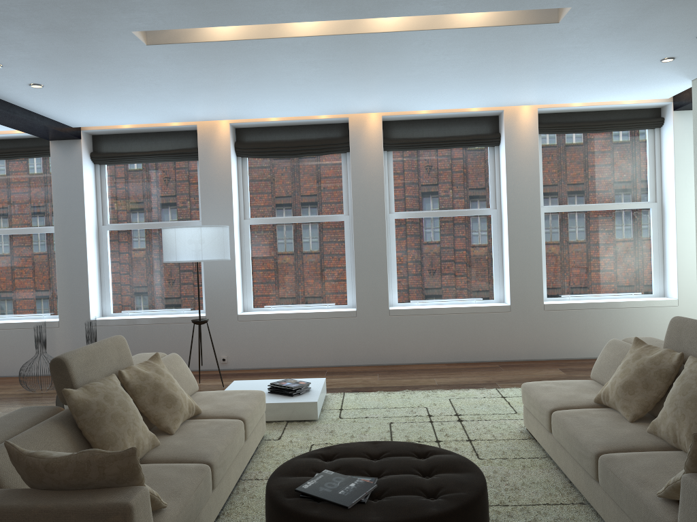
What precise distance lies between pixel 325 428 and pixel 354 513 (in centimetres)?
233

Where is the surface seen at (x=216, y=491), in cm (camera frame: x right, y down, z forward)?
(-70, 122, 319)

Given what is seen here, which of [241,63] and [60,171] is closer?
[241,63]

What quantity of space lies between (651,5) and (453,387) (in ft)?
12.2

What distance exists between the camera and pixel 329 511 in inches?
98.8

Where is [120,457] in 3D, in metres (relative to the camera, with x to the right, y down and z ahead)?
(-0.83, 0.71, 2.20)

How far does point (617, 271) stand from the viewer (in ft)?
24.6

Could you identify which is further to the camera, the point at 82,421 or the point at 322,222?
the point at 322,222

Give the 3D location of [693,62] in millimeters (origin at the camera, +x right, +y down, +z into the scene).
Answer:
(3112, -1797, 5449)

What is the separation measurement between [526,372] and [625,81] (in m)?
3.18

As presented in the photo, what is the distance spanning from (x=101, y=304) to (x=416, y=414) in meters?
4.65

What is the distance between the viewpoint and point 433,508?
8.24ft

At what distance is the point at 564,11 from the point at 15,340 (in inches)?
277

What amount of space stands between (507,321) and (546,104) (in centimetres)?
257

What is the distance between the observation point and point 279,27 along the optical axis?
4.40 metres

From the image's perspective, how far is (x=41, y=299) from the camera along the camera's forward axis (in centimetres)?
779

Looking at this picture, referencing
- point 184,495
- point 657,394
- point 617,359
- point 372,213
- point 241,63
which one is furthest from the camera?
point 372,213

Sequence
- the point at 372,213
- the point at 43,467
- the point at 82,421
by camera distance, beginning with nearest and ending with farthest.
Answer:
the point at 43,467 → the point at 82,421 → the point at 372,213

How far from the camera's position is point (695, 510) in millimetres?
2092

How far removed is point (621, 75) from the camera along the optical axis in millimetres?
5818

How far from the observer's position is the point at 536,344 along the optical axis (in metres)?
7.21

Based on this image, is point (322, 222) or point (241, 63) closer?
point (241, 63)

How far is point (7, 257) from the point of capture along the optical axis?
779cm
